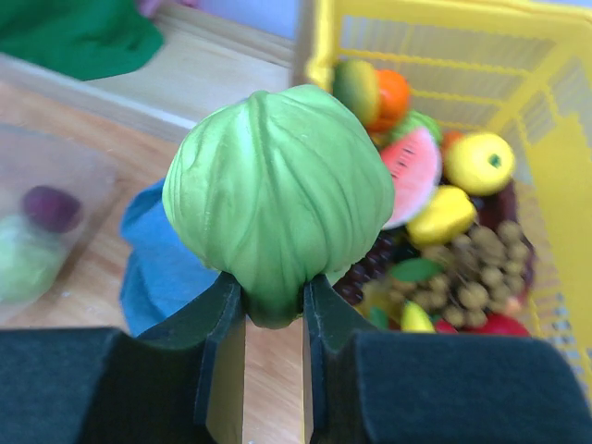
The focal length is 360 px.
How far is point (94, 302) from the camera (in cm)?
44.8
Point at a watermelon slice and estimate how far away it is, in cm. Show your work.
Pixel: (412, 159)
Edges: (409, 134), (412, 217)
Size in pixels = √((412 − 409)² + (217 − 134)²) = 83 px
Physical size ≈ 9.6 cm
Depth = focal length × physical size / size in pixels = 360 × 9.6 / 83 = 41.6 cm
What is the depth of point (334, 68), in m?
0.39
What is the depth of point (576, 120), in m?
0.40
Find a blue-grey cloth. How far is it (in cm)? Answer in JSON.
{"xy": [165, 277], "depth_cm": 38.4}
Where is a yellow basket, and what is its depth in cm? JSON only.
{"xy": [502, 67], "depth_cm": 45.2}
